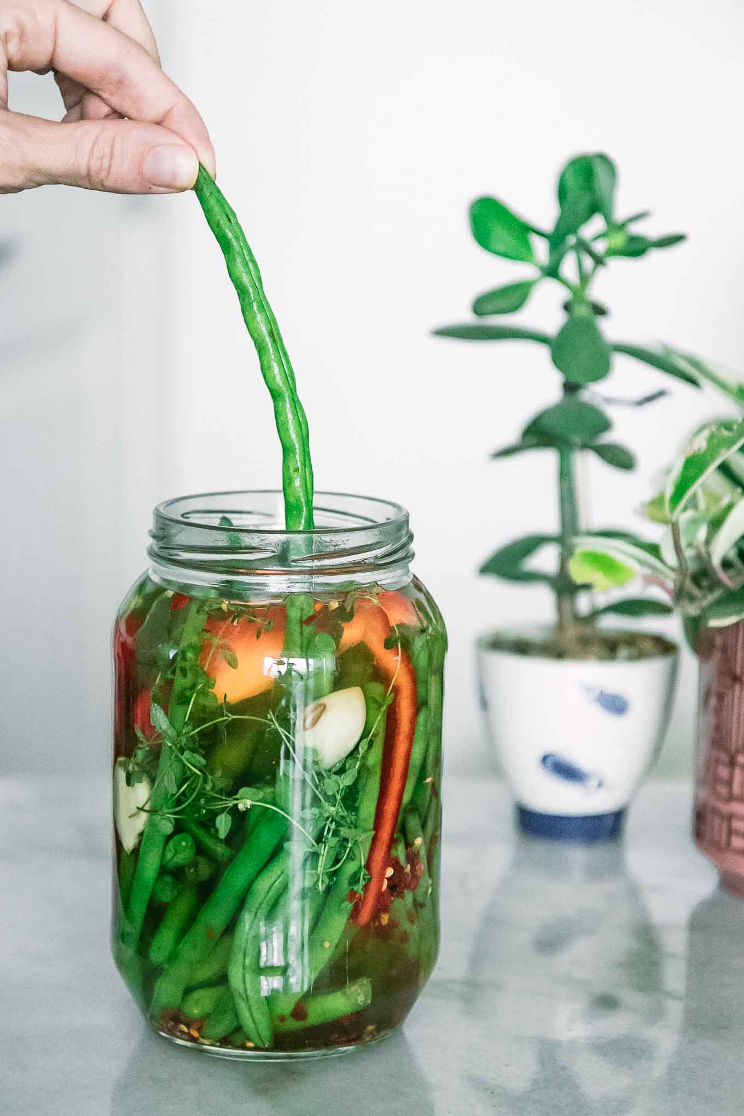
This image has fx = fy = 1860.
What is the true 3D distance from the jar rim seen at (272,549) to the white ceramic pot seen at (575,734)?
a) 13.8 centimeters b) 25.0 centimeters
b
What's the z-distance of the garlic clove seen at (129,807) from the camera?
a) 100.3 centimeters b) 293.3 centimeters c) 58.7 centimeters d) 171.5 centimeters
c
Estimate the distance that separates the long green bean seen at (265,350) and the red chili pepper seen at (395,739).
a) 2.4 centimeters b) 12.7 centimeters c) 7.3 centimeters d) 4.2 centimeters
b
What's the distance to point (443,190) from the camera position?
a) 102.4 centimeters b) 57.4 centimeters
a
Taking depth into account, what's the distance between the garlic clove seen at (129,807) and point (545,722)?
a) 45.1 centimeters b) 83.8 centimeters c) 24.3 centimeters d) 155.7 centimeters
c
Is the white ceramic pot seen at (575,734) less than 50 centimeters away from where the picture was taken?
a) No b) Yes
a
